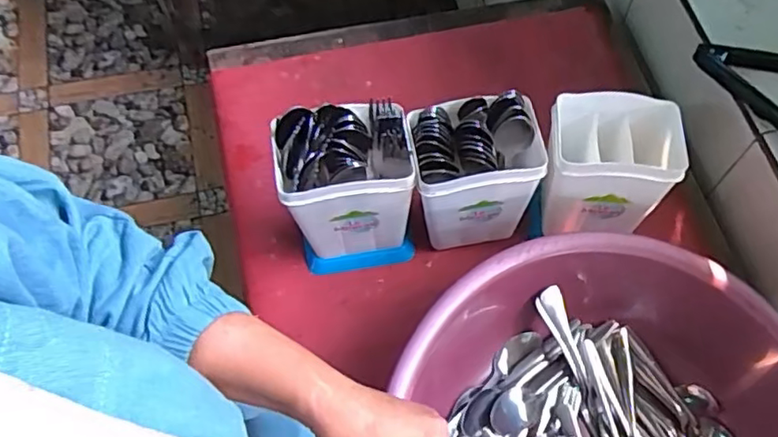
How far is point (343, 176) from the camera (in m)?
0.57
